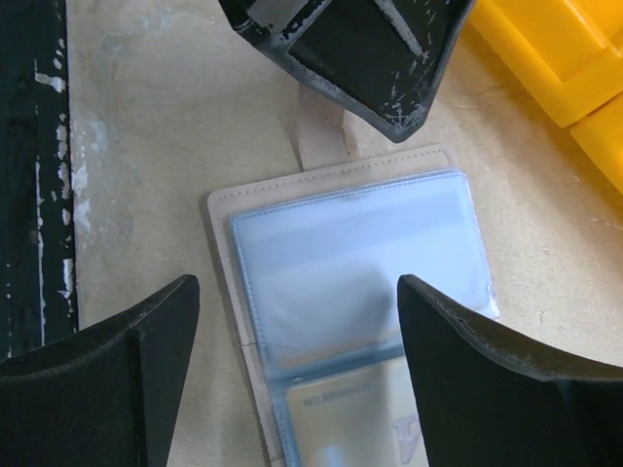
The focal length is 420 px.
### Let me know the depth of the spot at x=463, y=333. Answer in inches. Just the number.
3.6

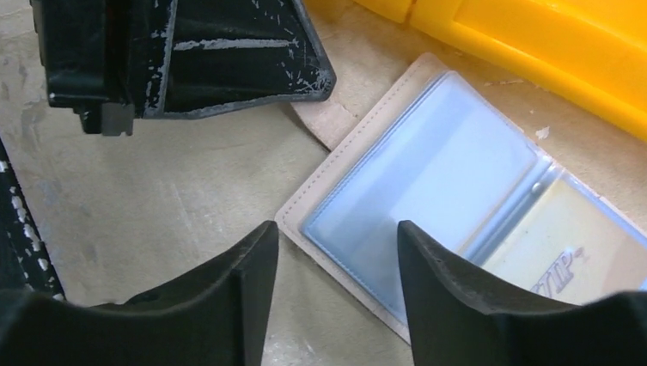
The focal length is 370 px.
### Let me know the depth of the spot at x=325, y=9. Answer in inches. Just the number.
7.1

